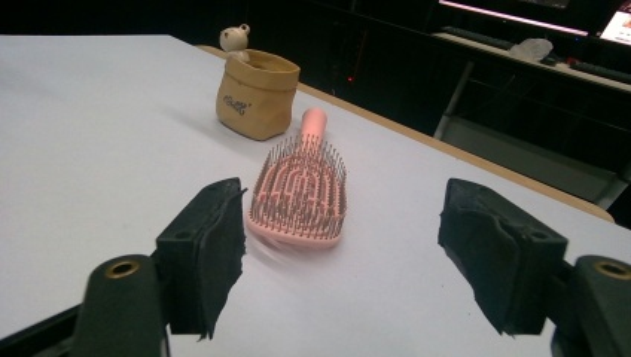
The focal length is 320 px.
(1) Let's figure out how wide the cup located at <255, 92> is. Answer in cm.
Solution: 7.8 centimetres
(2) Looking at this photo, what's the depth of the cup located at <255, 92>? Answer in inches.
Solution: 12.7 inches
